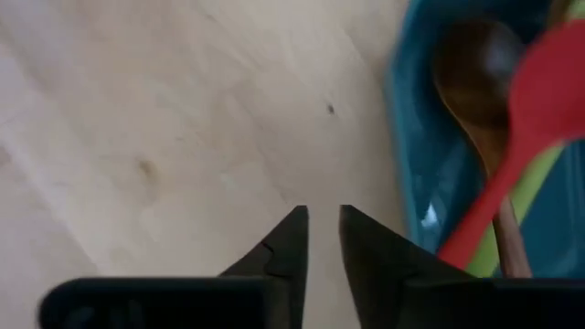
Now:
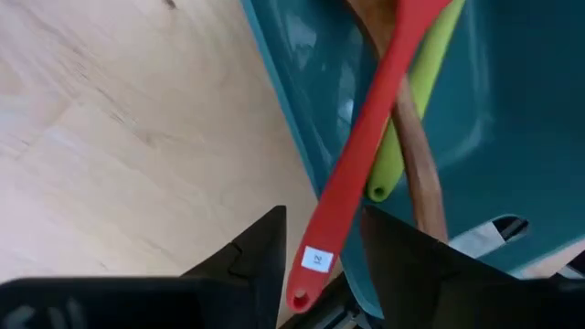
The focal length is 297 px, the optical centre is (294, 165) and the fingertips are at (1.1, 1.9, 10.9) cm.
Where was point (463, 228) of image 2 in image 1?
out of view
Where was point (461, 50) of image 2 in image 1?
[558, 183]
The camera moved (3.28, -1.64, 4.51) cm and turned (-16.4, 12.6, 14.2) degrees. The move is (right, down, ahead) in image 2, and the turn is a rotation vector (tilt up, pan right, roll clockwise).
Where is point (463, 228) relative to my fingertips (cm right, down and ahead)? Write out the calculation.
In image 1: out of view, so can't triangulate
Depth by eye ~ 17.3 cm
Right of the camera ~ 10.0 cm
Down from the camera ~ 3.7 cm
Offset = (right, down, depth) - fingertips = (10.0, 3.7, 17.3) - (1.1, 1.9, 10.9) = (8.9, 1.8, 6.4) cm
Would the fingertips close on that exact spot? no
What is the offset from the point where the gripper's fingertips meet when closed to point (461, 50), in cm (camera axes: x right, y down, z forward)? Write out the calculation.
In image 1: (558, 183)
Lens distortion: small
Corrected for the turn = (558, 183) rotated by (16.4, -12.6, -14.2) degrees = (456, 49)
Shift in x = 456 - 461 = -5 px, too small to triangulate
Depth by eye ~ 17.7 cm
Right of the camera ~ 10.1 cm
Down from the camera ~ -7.0 cm
Offset = (right, down, depth) - fingertips = (10.1, -7.0, 17.7) - (1.1, 1.9, 10.9) = (9.0, -8.9, 6.8) cm
Would the fingertips close on that exact spot? no
